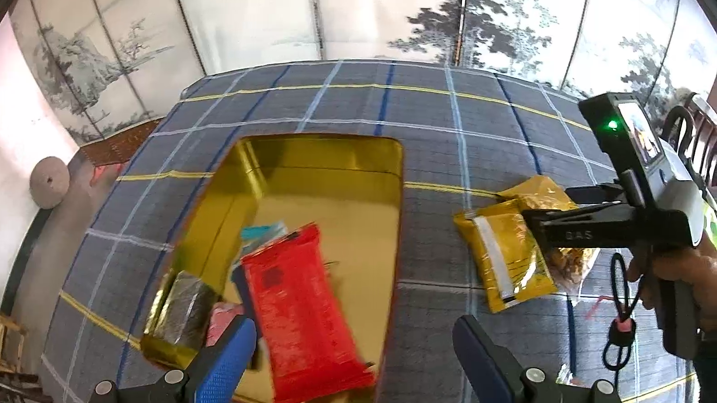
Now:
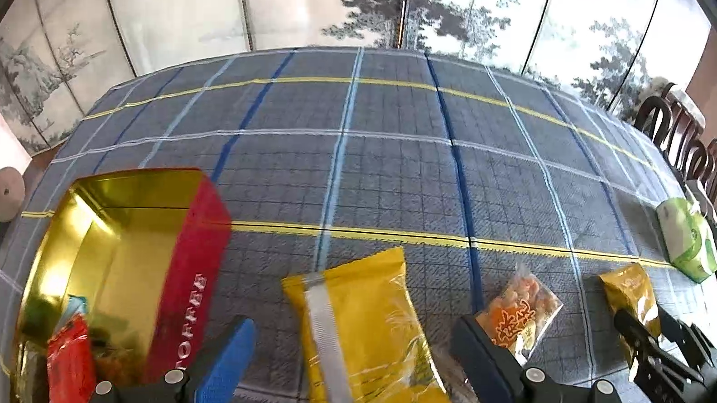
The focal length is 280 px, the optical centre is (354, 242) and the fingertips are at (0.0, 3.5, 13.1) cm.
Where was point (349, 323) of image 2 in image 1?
[501, 237]
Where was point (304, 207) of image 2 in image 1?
[449, 176]
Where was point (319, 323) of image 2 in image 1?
[486, 236]
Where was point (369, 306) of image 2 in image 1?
[509, 228]
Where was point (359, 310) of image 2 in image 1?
[504, 229]
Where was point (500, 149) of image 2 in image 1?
[558, 150]
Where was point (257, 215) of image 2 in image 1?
[418, 178]
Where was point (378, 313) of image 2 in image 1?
[514, 231]
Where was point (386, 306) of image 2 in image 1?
[517, 228]
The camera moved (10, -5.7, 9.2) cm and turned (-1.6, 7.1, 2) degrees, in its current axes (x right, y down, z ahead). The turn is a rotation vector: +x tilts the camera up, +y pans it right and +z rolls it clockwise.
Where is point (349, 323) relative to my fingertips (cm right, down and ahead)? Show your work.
Same point in image 1: (501, 237)
Lens distortion: too large to triangulate
Depth: about 13.7 cm
Right of the camera = (x - centre x) * depth / focal length = (349 - 354) * 13.7 / 280 = -0.2 cm
Down from the camera = (y - centre y) * depth / focal length = (323 - 242) * 13.7 / 280 = 4.0 cm
Offset = (right, down, depth) - fingertips = (-0.2, 4.0, 13.7) - (0.0, 3.5, 13.1) = (-0.2, 0.5, 0.6) cm
Is that point where the fingertips would close? yes
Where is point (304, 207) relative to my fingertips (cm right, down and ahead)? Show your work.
Same point in image 1: (449, 176)
Lens distortion: too large to triangulate
Depth: about 19.8 cm
Right of the camera = (x - centre x) * depth / focal length = (304 - 354) * 19.8 / 280 = -3.5 cm
Down from the camera = (y - centre y) * depth / focal length = (207 - 242) * 19.8 / 280 = -2.5 cm
Offset = (right, down, depth) - fingertips = (-3.5, -2.5, 19.8) - (0.0, 3.5, 13.1) = (-3.5, -6.0, 6.7) cm
Is that point where the fingertips would close? no
